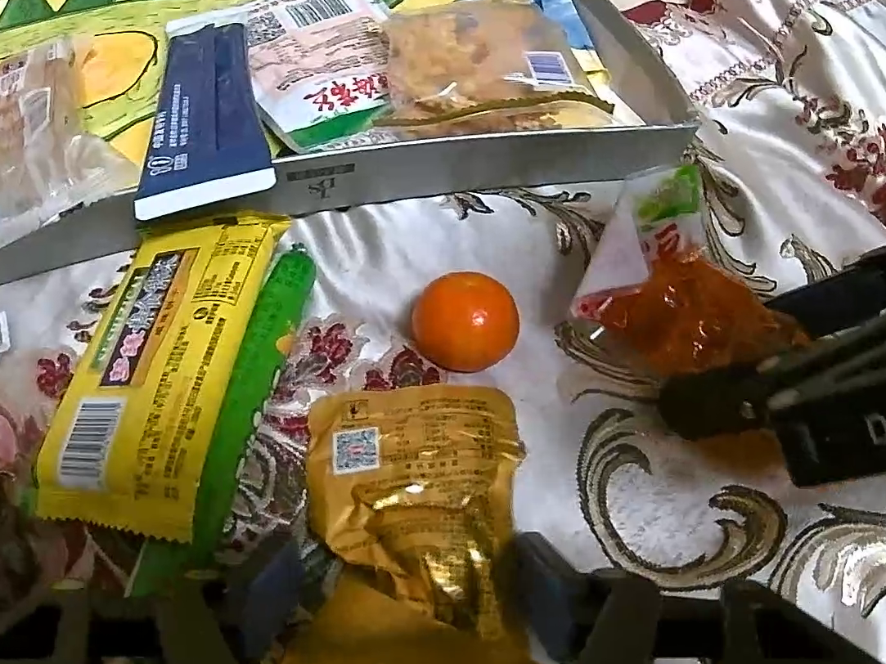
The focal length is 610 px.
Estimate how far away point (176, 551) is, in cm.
13.8
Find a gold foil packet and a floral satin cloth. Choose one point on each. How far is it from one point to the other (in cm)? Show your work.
Gold foil packet: pixel (409, 472), depth ~ 16.1 cm
Floral satin cloth: pixel (877, 158), depth ~ 25.2 cm
Difference across the image ~ 31.8 cm
Depth difference = 25.2 - 16.1 = 9.1 cm
Total distance = sqrt(difference across the image**2 + depth difference**2) = sqrt(31.8**2 + 9.1**2) = 33.1 cm
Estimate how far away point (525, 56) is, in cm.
20.3
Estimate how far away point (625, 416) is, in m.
0.184
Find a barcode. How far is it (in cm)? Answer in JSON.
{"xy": [82, 464], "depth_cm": 14.4}
